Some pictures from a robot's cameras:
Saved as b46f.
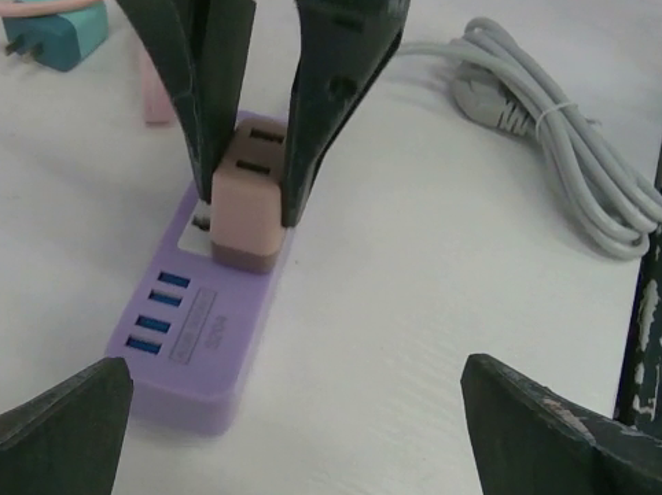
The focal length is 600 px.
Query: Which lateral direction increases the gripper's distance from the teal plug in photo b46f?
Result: Right.
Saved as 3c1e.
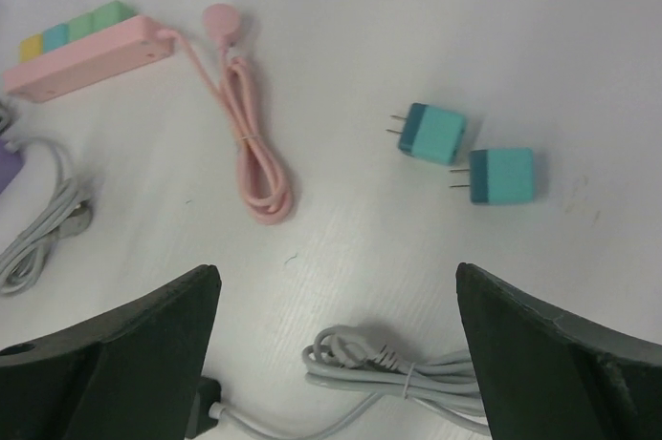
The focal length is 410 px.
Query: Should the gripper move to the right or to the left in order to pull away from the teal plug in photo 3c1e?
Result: Left.
